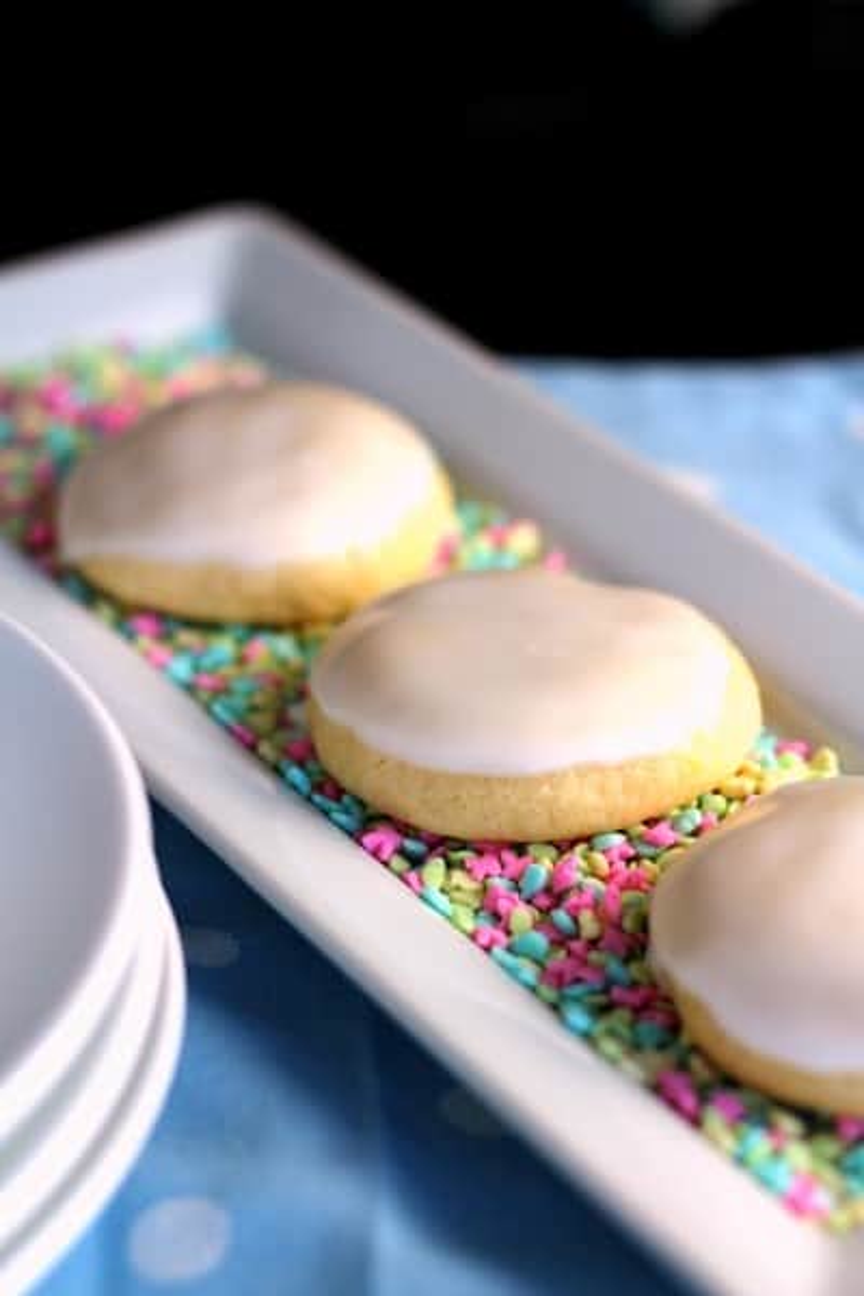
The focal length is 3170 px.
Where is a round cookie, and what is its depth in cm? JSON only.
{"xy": [530, 707], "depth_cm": 48.2}
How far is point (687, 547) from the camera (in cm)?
55.1
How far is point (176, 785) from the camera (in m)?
0.491
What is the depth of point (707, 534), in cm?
54.9
